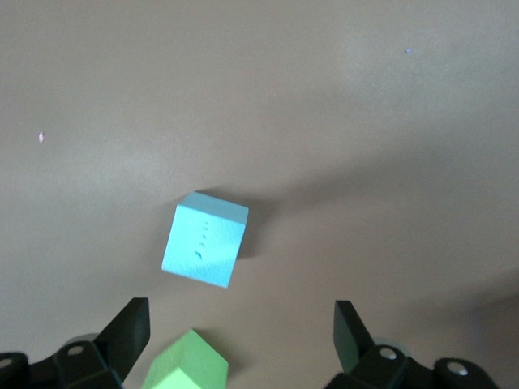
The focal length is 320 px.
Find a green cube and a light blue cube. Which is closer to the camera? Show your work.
Green cube: at (189, 369), depth ~ 30.0 cm
Light blue cube: at (204, 241), depth ~ 26.4 cm
Depths: 26.4 < 30.0
Answer: light blue cube
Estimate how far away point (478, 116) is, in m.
0.305
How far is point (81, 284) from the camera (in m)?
0.337
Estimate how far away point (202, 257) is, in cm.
26.7
